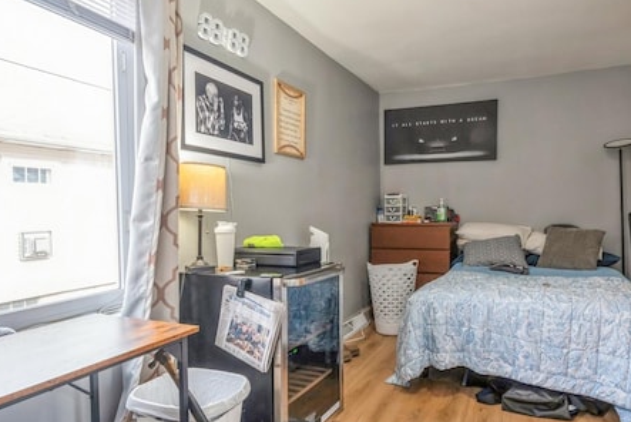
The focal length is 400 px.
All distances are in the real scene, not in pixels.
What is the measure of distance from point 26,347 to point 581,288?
2626 mm

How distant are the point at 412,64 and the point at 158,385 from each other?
3021mm

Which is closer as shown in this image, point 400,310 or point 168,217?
point 168,217

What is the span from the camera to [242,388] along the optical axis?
147 cm

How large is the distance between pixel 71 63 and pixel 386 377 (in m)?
2.39

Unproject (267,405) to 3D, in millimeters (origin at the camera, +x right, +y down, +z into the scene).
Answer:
(-184, 795, 1707)

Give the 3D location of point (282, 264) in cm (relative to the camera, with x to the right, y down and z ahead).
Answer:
(-14, 24, 188)

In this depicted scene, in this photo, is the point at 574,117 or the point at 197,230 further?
the point at 574,117

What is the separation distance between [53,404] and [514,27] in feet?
10.5

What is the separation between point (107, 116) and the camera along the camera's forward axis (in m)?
1.79

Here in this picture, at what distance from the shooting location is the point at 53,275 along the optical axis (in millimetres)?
1611

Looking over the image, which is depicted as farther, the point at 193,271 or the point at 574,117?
the point at 574,117

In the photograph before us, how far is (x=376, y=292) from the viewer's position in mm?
3525

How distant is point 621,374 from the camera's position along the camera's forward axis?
1.84 metres

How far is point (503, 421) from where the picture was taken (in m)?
2.02

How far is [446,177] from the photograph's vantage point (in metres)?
4.01

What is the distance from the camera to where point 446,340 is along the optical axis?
7.60 ft

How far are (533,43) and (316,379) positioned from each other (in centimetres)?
284

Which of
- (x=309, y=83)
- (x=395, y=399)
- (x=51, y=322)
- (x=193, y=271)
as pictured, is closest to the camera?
(x=51, y=322)

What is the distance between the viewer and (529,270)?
297 centimetres

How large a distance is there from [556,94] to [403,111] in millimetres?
1504

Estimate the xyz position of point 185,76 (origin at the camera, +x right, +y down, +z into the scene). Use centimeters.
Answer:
(-61, -65, 198)

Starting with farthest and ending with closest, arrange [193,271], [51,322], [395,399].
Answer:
[395,399]
[193,271]
[51,322]
